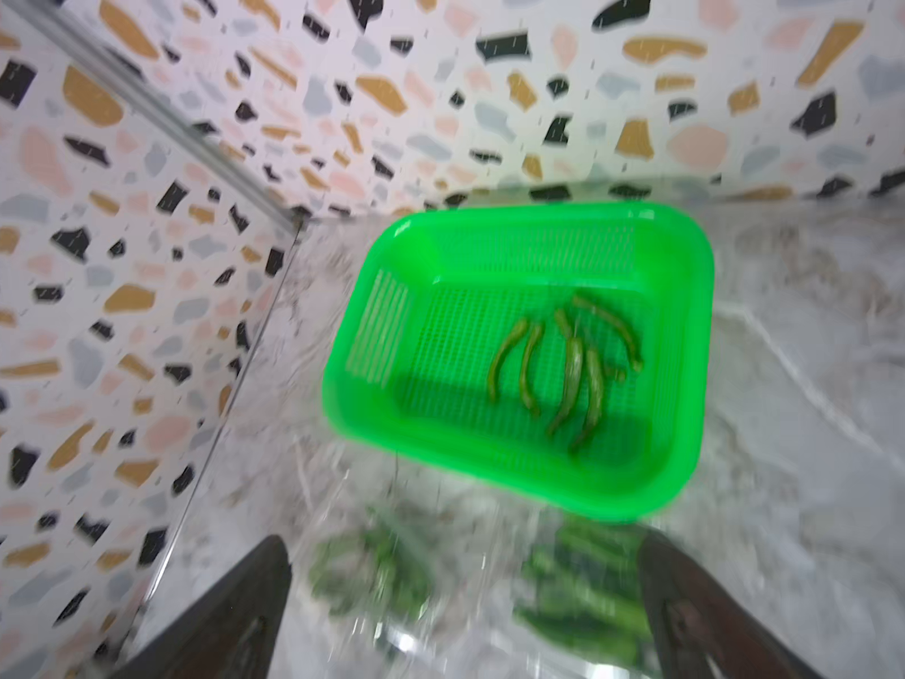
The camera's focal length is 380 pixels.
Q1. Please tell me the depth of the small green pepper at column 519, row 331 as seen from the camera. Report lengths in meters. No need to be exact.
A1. 0.46 meters

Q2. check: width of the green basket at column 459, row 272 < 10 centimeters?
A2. No

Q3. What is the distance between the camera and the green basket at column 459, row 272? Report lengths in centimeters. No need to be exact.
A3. 53 centimeters

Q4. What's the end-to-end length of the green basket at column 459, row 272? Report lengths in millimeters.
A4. 381 millimeters

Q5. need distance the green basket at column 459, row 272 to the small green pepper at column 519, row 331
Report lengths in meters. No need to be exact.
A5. 0.13 meters

